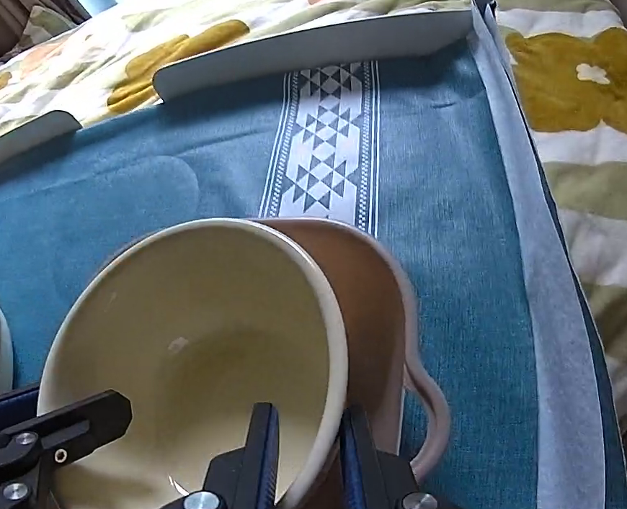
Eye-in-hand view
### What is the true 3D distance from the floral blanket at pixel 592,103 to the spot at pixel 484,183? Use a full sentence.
Between the floral blanket at pixel 592,103 and the spot at pixel 484,183, the distance is 337 millimetres.

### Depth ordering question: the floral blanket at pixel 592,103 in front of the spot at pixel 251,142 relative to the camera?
no

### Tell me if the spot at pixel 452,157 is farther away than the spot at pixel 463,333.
yes

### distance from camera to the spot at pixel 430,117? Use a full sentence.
Relative to the camera, the spot at pixel 430,117 sits at a depth of 244 millimetres.

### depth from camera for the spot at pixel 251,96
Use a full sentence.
Seen from the camera, the spot at pixel 251,96 lies at a depth of 302 millimetres.

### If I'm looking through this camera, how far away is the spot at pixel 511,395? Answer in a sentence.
The distance between the camera and the spot at pixel 511,395 comes out to 158 millimetres.

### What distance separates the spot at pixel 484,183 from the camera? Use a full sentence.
Measured from the camera, the spot at pixel 484,183 is 211 millimetres away.

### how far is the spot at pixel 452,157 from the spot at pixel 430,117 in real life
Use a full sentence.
Between the spot at pixel 430,117 and the spot at pixel 452,157, the distance is 34 millimetres.

